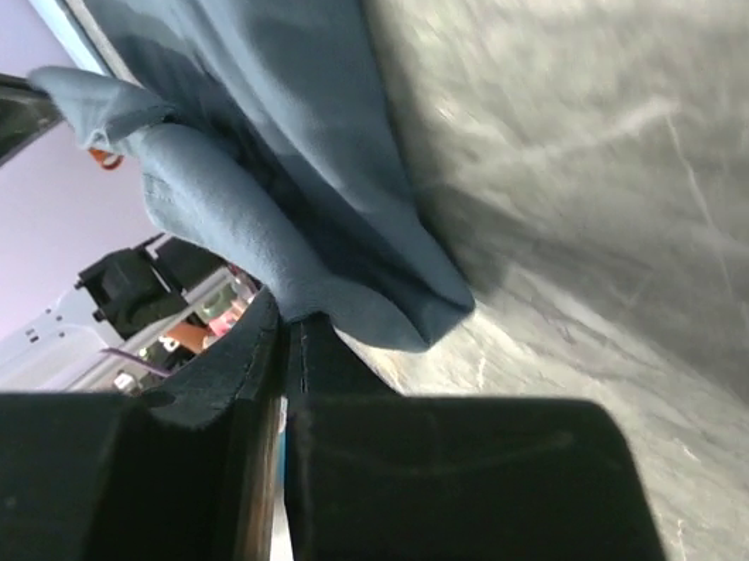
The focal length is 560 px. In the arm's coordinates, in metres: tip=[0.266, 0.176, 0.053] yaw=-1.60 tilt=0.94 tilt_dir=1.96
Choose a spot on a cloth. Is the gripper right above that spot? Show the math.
Cloth: at (250, 77)
Going straight down, the gripper lands at: (365, 237)
Offset right in the picture ≈ -0.031 m
Offset up in the picture ≈ 0.048 m
Picture right, in the arm's axes = (cos(yaw), sin(yaw)) = (cos(-1.60), sin(-1.60)) = (-0.029, -1.000)
Picture up, in the arm's axes = (-sin(yaw), cos(yaw)) = (1.000, -0.029)
Move = offset right × picture right + offset up × picture up = -0.031 × (-0.029, -1.000) + 0.048 × (1.000, -0.029) = (0.049, 0.030) m
New position = tip + move = (0.266, 0.176) + (0.049, 0.030) = (0.315, 0.206) m
Length of the move = √(0.049² + 0.030²) = 0.057 m
Lined up (within 0.02 m)? 0.057 ≥ 0.02, so no
